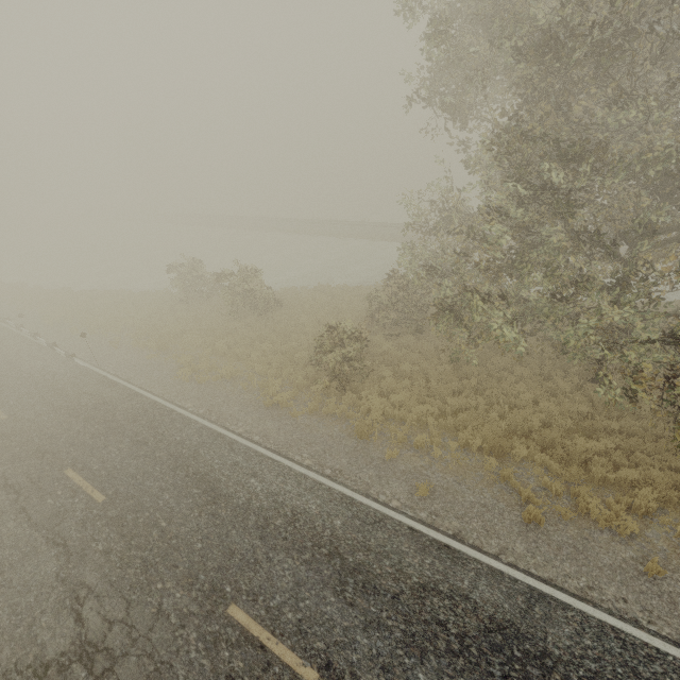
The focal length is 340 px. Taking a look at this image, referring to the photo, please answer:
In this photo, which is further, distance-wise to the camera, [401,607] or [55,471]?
[55,471]

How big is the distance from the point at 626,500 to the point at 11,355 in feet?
87.0

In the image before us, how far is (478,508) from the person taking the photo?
8.94m

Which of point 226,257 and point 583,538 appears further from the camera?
point 226,257

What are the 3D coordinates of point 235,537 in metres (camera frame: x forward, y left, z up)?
(8.44, 2.60, -4.89)

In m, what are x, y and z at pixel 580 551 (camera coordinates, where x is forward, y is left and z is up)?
(7.84, -5.55, -4.89)

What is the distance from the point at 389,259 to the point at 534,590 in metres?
26.2

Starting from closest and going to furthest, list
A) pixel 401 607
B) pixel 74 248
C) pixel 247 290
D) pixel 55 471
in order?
pixel 401 607 < pixel 55 471 < pixel 247 290 < pixel 74 248

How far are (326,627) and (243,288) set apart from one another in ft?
53.6

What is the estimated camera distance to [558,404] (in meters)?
11.6

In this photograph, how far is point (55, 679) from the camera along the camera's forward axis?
6348 millimetres

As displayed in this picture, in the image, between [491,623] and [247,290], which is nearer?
[491,623]

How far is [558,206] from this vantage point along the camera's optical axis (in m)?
8.44

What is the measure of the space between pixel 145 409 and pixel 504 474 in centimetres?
1275

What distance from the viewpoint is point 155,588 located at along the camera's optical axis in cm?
754

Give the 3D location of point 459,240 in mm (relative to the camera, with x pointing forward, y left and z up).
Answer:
(11391, -4005, 3328)

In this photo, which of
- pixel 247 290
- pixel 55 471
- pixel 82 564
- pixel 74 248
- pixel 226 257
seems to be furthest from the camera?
pixel 74 248

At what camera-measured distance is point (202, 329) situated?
772 inches

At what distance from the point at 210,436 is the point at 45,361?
1191 centimetres

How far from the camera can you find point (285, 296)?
22.6 metres
